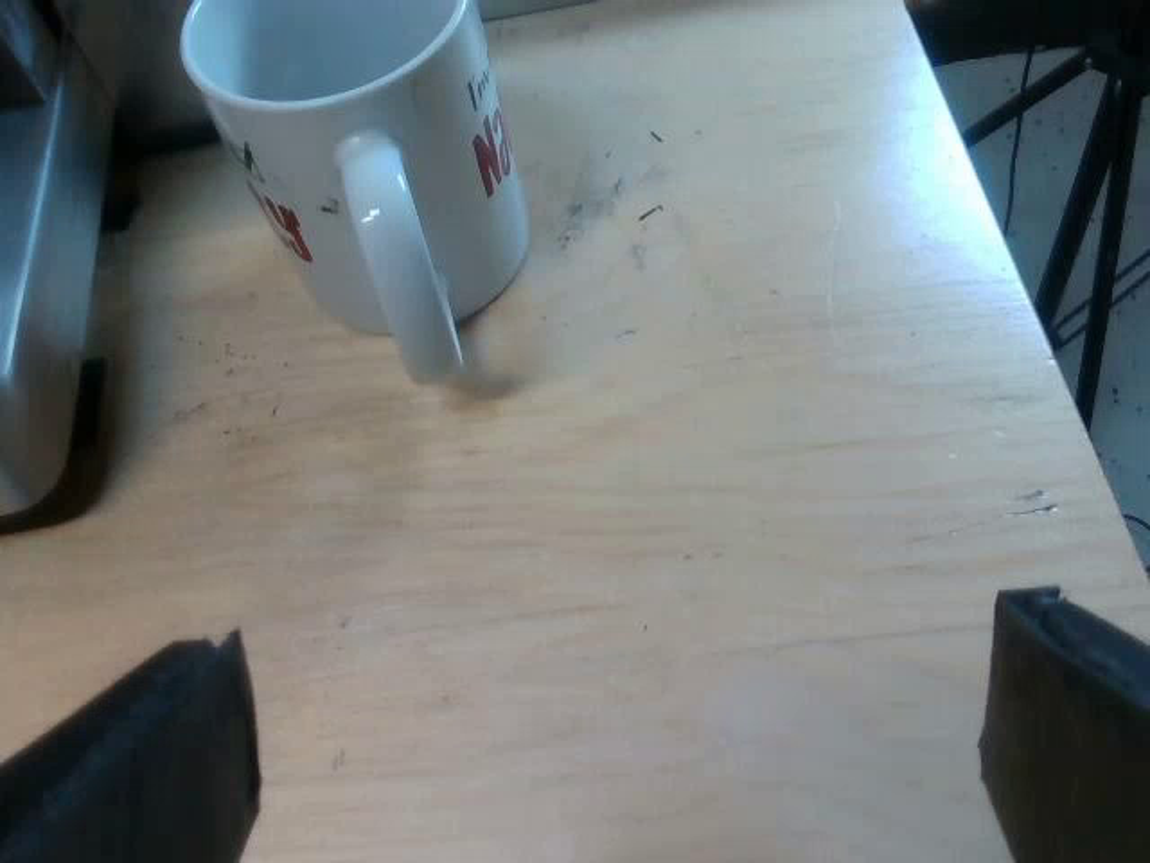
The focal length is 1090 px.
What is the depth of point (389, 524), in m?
0.323
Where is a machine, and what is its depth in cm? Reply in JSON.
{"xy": [36, 270], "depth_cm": 33.2}
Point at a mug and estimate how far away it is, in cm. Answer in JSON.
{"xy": [360, 162], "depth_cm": 28.5}
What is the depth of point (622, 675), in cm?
28.9
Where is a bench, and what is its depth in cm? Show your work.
Pixel: (719, 450)
Endpoints: (103, 431), (1082, 431)
Apparent span = 1082 - 103 = 979 px
Physical span ≈ 29.8 cm
Distance = focal length × physical span / apparent span = 1090 × 29.8 / 979 = 33.2 cm
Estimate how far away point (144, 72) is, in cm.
40.1
